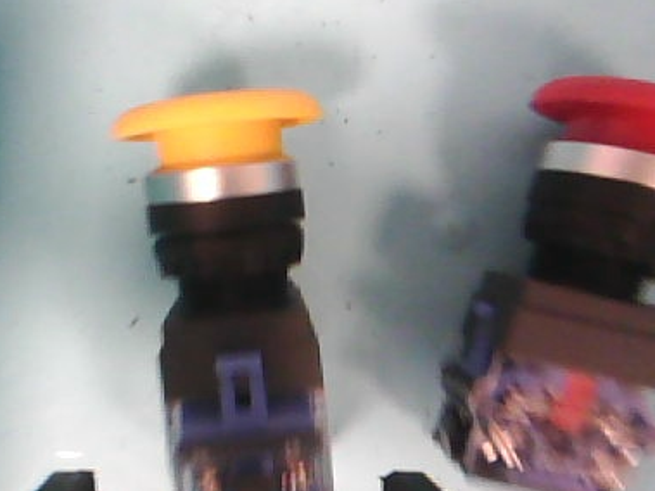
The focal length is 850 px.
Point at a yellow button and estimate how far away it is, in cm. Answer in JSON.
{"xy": [230, 125], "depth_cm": 14.6}
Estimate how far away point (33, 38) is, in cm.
18.2
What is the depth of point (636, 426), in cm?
15.8
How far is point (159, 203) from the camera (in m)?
0.15
